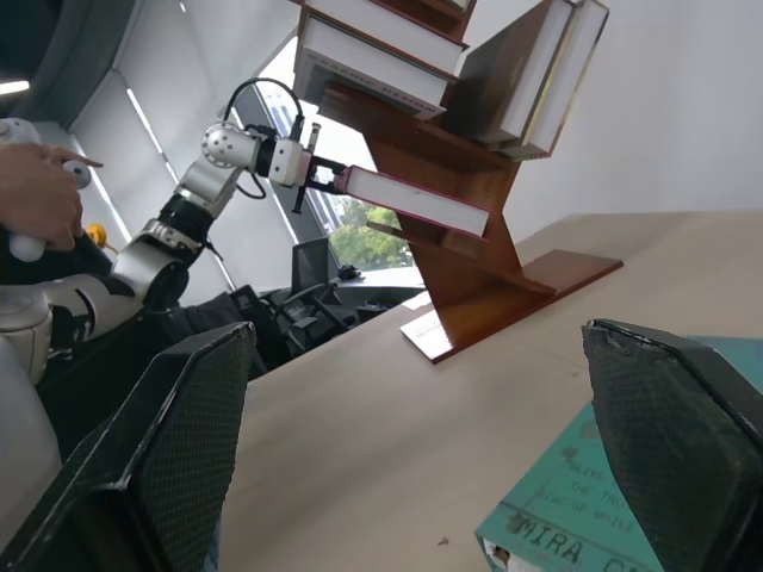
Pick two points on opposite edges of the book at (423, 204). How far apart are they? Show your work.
Physical size ≈ 16.3 cm
Endpoints: (342, 177), (485, 225)
Size in the image = √((485 - 342)² + (225 - 177)²) = 151 px
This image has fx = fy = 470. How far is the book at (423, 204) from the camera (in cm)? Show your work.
Distance from the camera = focal length × physical size / size in the image = 470 × 16.3 / 151 = 50.7 cm
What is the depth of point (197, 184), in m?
0.546
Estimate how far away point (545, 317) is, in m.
0.561
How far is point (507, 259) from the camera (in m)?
0.657
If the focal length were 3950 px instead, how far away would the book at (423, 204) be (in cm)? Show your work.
Distance from the camera = focal length × physical size / size in the image = 3950 × 16.3 / 151 = 426.4 cm
